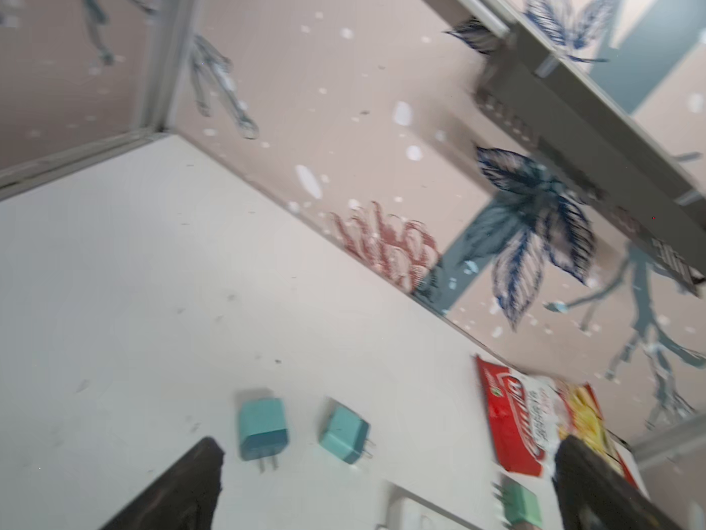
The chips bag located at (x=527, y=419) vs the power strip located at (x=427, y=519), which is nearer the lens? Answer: Looks like the power strip.
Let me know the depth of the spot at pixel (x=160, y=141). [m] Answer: 0.570 m, roughly.
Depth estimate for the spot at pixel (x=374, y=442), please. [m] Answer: The spot at pixel (x=374, y=442) sits about 0.424 m away.
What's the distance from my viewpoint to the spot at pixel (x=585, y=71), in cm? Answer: Looks like 45.1 cm.
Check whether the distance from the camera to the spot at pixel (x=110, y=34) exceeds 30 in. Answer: no
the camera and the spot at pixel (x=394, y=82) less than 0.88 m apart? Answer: yes
